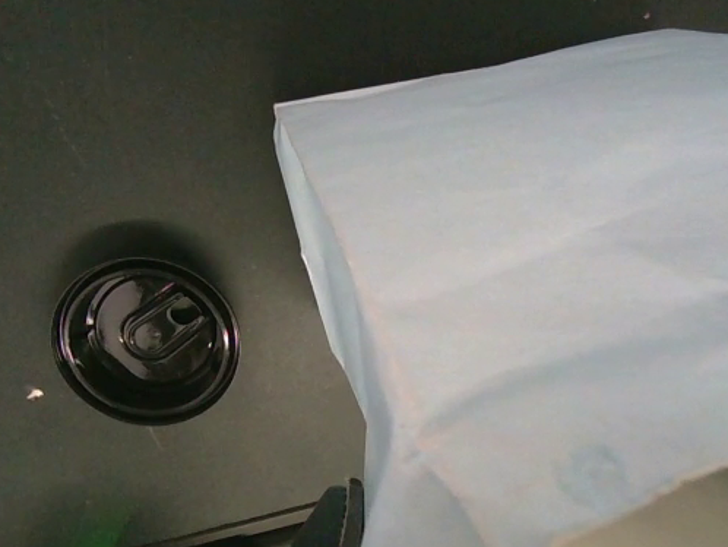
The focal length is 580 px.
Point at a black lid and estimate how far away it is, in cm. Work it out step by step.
Location: (145, 334)
Opposite edges: (53, 341), (237, 341)
Size in the image = 237 − 53 = 184 px
Real size ≈ 8.7 cm
Depth = focal length × real size ÷ size in the image = 580 × 8.7 ÷ 184 = 27.4 cm
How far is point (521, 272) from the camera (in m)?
0.15
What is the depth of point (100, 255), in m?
0.28
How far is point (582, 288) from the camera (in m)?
0.14
